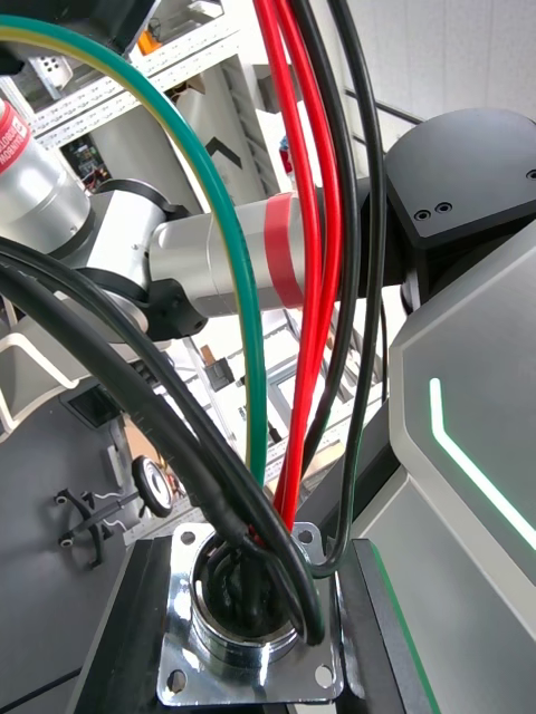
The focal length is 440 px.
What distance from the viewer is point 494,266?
174 mm

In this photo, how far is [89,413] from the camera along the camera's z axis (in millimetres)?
2673

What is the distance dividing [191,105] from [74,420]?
189.5cm

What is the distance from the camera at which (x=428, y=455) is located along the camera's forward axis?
148 mm

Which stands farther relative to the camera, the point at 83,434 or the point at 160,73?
the point at 83,434

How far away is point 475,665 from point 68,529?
2187 mm

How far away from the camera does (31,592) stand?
5.190 ft

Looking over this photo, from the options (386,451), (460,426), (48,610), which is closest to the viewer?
(460,426)

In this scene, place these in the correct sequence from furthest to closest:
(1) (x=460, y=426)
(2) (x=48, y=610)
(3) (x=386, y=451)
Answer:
(2) (x=48, y=610) > (3) (x=386, y=451) > (1) (x=460, y=426)

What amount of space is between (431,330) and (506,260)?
0.133 ft

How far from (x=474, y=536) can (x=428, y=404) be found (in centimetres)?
4.5

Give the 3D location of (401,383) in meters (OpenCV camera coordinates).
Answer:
(0.052, 0.011, 0.167)

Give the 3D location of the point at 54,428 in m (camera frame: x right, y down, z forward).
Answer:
(-1.106, 0.389, 2.294)

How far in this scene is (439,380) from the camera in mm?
160

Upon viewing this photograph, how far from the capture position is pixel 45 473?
202.3cm

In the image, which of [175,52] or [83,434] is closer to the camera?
[175,52]

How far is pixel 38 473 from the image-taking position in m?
1.979

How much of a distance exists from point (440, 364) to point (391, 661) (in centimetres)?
11.0

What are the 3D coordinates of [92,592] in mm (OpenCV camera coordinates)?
(-753, 1043, 1899)

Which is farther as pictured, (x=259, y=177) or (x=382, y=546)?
(x=259, y=177)

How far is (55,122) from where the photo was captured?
1.693m

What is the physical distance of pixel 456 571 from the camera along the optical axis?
0.139 meters

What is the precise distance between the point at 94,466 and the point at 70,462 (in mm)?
234
